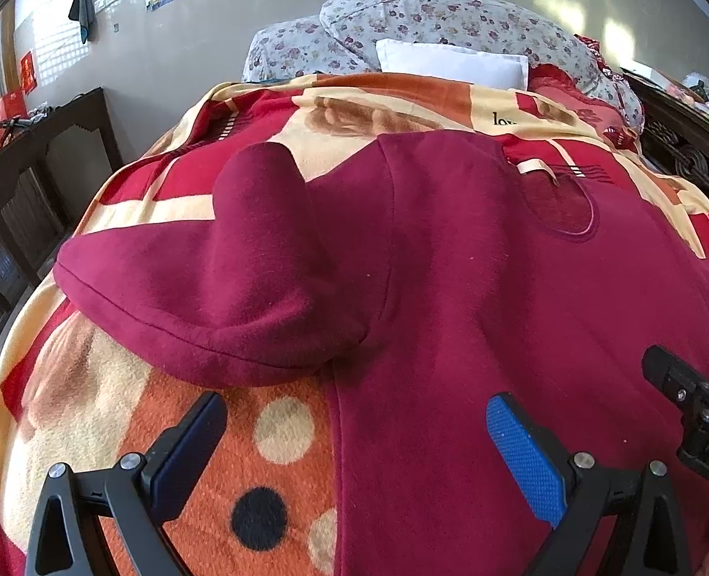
From the camera, how far is pixel (498, 156)? [metres] No need to be exact. Answer in JSON.
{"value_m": 0.22}
Answer this for the image: pixel (461, 166) closer to the camera than pixel (123, 140)? Answer in JSON.
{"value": true}
closer to camera: pixel (533, 445) or pixel (609, 253)? Answer in JSON.
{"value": "pixel (533, 445)"}
What's nearer the camera in this picture, pixel (227, 88) or pixel (360, 429)? Answer in JSON.
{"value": "pixel (360, 429)"}
